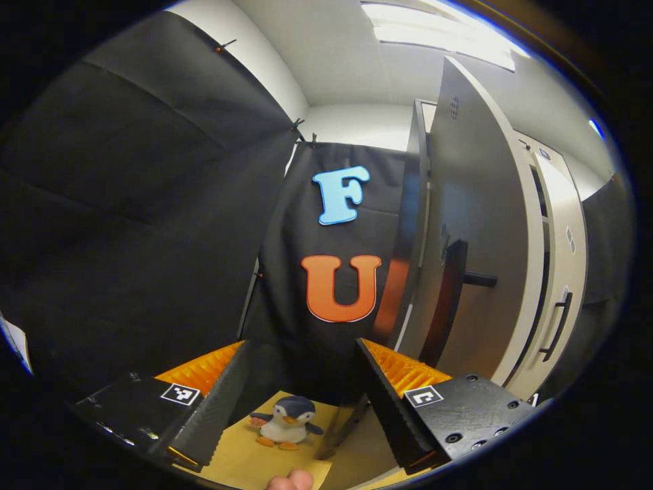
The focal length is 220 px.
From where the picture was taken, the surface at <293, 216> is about 95.2 cm away.
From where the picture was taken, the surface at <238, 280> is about 79.6 cm away.
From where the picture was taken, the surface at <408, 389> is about 8.0 cm away.
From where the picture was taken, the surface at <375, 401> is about 9.0 cm away.
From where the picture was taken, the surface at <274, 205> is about 95.6 cm away.
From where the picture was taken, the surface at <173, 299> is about 50.5 cm away.
